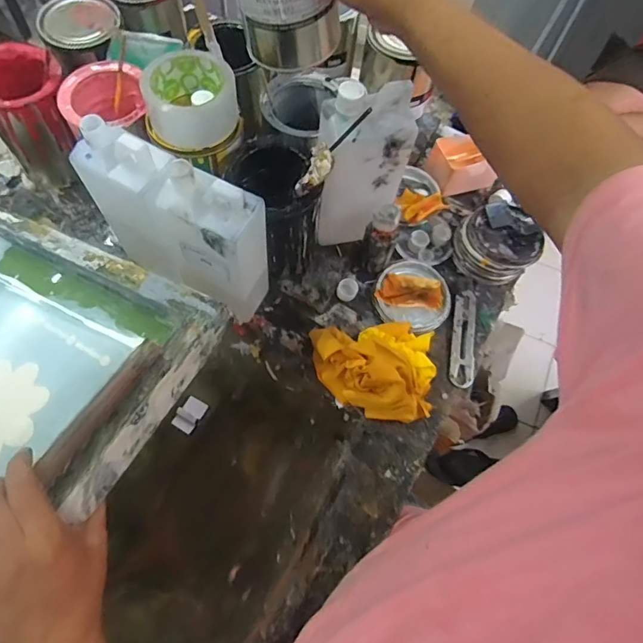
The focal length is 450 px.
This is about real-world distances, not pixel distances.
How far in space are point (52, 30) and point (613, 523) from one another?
0.763 meters

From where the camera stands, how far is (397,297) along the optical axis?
60.7 cm

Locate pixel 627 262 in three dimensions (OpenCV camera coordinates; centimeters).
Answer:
(18.7, -3.6, 28.6)

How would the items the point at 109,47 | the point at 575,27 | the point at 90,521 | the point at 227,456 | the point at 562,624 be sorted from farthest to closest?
the point at 575,27, the point at 227,456, the point at 109,47, the point at 90,521, the point at 562,624

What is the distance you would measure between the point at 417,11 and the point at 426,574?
43.9 centimetres

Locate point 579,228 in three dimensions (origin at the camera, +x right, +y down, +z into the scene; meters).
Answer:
(0.180, -0.065, 0.326)

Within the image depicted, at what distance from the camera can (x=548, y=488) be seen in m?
0.263

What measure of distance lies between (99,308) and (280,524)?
0.315m

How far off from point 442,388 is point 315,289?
20.9cm

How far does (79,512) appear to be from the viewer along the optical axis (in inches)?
14.00

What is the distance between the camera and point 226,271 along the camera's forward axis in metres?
0.486

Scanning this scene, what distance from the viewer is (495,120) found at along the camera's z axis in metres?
0.373

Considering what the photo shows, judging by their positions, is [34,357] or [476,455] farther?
[476,455]

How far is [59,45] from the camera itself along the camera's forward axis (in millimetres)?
583

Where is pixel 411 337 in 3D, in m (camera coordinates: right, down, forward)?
(0.116, 0.021, 0.586)

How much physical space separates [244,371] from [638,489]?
429 mm

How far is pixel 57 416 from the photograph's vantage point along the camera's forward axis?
43.4cm

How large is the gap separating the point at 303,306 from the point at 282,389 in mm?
120

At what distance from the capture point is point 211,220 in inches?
16.71

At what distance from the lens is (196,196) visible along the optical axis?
0.423m

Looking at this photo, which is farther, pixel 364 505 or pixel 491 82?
pixel 364 505

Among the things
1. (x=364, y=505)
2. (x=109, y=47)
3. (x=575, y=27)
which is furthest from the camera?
(x=575, y=27)

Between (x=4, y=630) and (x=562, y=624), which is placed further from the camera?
(x=4, y=630)
